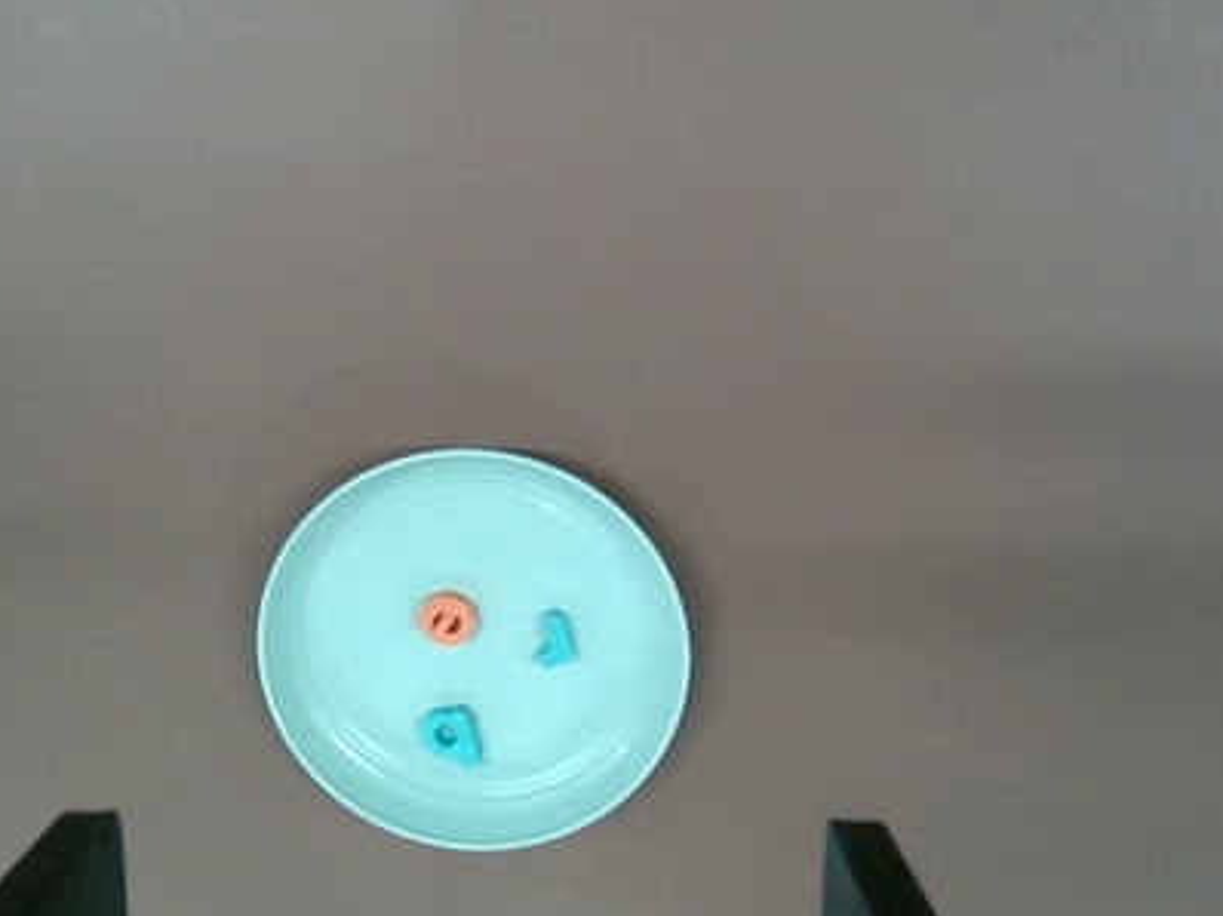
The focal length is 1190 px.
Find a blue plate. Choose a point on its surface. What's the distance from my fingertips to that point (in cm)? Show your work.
Where the fingertips would meet: at (485, 846), depth ≈ 16.4 cm
Blue plate: at (505, 739), depth ≈ 57.3 cm
Ahead = object depth − fingertip depth = 57.3 − 16.4 = 40.9 cm
Right of the fingertips ≈ -1.7 cm
Down from the fingertips ≈ 9.7 cm
Distance = √(ahead² + right² + down²) = √(40.9² + (-1.7)² + 9.7²) = 42.1 cm
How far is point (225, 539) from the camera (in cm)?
56.7
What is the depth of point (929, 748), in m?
0.564
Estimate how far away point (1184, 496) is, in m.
0.527
